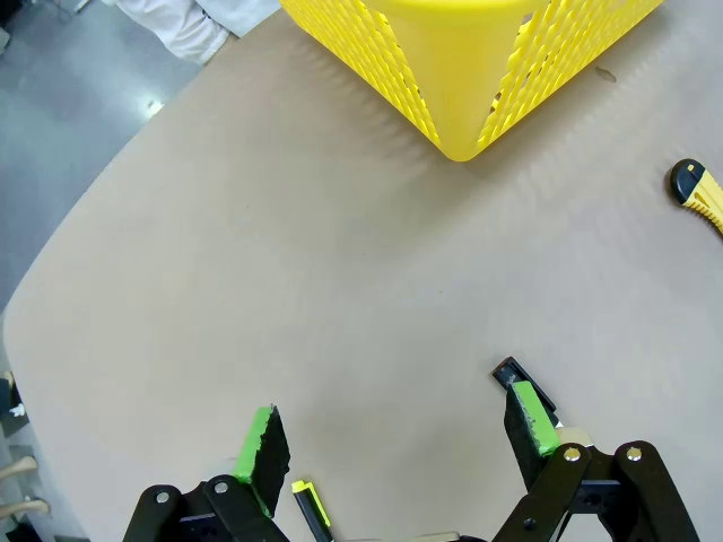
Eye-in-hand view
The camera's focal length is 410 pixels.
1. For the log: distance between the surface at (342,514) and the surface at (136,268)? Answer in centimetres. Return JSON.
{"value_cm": 24.2}
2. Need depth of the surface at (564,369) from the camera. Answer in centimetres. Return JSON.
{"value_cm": 21.9}
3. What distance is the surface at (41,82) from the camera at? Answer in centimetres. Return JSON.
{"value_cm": 182.5}
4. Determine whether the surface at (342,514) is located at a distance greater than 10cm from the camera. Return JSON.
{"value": true}
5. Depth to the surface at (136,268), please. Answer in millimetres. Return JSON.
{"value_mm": 296}
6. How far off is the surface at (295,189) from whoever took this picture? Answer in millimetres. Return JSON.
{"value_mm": 273}
